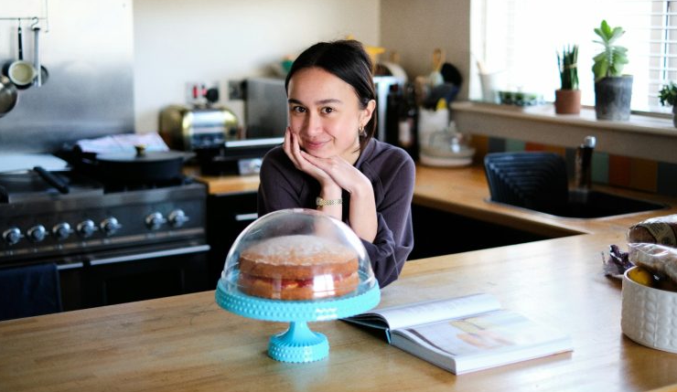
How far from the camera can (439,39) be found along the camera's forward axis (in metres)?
4.10

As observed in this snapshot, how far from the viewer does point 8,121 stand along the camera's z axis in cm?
348

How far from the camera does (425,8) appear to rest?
13.6ft

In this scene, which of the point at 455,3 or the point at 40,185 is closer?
the point at 40,185

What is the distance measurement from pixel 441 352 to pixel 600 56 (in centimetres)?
199

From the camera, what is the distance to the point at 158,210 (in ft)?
10.5

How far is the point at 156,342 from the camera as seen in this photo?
163cm

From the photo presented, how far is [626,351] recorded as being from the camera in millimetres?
1580

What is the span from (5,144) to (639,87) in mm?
2425

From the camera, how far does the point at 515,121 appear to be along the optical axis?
374cm

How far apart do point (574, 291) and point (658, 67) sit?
162 cm

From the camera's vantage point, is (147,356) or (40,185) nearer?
(147,356)

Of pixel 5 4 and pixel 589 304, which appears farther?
pixel 5 4

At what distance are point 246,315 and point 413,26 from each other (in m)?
3.05

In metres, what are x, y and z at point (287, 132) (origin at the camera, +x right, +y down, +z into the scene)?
(-0.11, -0.14, 1.92)

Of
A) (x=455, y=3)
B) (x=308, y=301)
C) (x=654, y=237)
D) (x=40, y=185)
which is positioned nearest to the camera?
(x=308, y=301)

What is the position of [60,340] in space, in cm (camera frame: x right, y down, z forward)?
(-50, 26, 164)

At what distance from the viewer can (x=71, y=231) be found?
10.0 feet

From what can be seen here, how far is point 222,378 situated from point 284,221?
27 centimetres

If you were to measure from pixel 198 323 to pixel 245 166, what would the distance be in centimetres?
181

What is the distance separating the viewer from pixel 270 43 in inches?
164

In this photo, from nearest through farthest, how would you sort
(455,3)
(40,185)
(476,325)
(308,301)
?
(308,301), (476,325), (40,185), (455,3)

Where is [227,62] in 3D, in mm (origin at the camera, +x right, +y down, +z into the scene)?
(-503, -605, 4084)
